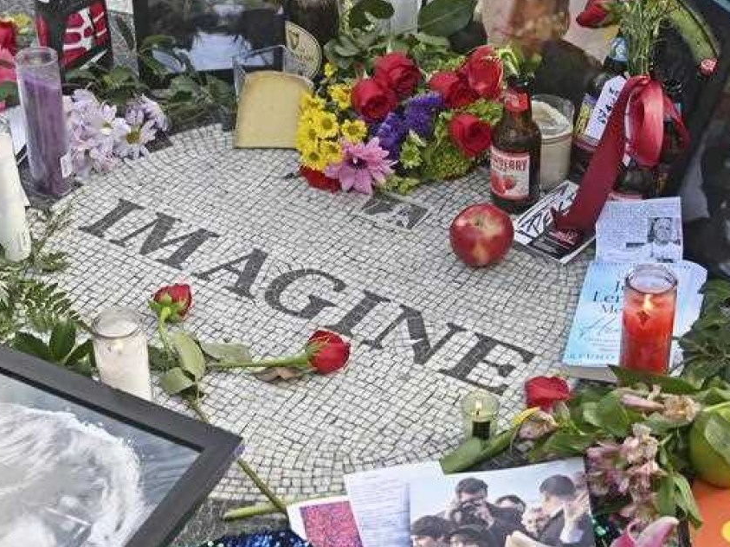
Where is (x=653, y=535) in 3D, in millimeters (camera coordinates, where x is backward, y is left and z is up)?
(-1367, -278, -253)

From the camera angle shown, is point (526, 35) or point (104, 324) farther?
point (526, 35)

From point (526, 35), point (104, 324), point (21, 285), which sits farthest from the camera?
point (526, 35)

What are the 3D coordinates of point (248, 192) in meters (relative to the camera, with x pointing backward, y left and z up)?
(-2.17, 0.18, 0.13)

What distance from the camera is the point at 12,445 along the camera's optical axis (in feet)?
4.92

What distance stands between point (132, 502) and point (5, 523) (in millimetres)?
131

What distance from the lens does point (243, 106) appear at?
2244 mm

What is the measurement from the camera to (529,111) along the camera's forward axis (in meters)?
2.01

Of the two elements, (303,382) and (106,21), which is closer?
(303,382)

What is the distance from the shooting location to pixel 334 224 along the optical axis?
2103mm

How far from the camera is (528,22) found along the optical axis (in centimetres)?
228

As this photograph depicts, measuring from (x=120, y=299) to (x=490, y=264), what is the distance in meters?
0.53

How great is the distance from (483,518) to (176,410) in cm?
40

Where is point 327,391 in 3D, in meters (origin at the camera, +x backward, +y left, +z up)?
(-1.79, 0.05, -0.15)

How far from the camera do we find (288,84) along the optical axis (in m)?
2.23

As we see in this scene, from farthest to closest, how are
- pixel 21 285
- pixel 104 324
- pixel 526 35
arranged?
pixel 526 35 > pixel 21 285 > pixel 104 324

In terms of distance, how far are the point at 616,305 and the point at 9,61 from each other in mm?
1082

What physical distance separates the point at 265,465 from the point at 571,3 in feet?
3.17

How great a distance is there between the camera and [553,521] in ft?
5.06

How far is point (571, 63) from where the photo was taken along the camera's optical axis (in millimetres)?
2232

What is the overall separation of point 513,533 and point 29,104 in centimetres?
100

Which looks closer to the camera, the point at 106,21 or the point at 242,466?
the point at 242,466

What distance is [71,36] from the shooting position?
2254 millimetres
